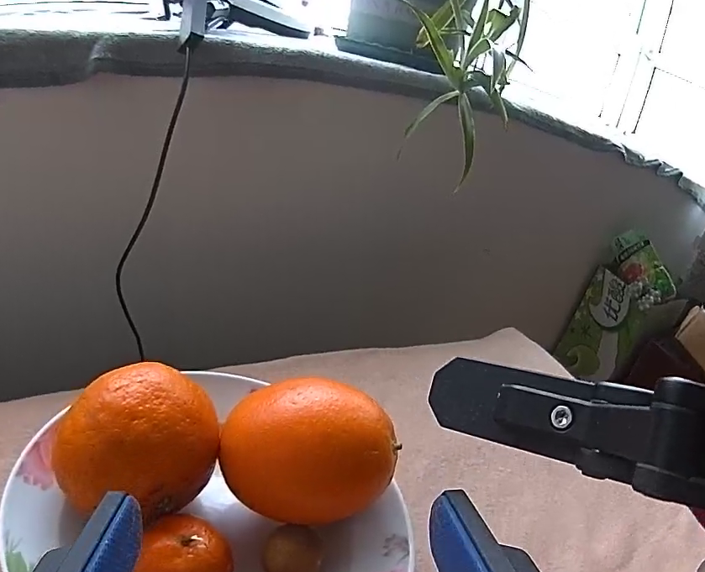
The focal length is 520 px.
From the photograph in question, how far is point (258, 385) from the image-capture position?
270mm

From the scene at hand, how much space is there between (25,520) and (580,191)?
2.298 ft

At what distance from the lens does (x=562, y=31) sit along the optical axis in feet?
5.044

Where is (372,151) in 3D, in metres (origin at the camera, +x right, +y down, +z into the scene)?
(0.020, -0.124, 0.464)

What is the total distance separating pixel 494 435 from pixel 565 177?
59.1 cm

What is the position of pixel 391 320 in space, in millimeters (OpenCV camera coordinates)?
(45, 39, 588)

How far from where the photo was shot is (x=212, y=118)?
0.373 meters

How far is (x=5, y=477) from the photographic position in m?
0.202

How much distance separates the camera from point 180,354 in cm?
45.5

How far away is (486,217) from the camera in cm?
58.6

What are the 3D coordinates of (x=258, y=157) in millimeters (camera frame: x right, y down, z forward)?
(-74, -106, 408)

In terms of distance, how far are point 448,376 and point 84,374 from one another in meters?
0.385

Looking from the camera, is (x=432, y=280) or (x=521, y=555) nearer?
(x=521, y=555)

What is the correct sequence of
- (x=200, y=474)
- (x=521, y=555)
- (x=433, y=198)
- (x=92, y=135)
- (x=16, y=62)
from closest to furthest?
(x=521, y=555) → (x=200, y=474) → (x=16, y=62) → (x=92, y=135) → (x=433, y=198)

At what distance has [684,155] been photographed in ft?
5.468

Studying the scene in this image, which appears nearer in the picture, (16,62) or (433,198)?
(16,62)

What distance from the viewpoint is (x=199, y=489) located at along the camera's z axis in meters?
0.198

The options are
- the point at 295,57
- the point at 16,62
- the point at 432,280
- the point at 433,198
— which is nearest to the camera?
the point at 16,62

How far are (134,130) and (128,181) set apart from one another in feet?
0.129

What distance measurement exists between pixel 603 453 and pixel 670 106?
2139 mm

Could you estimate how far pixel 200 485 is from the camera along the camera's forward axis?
0.643 ft

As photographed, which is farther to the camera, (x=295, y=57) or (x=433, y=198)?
(x=433, y=198)

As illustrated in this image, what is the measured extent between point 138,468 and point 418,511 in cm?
15.7
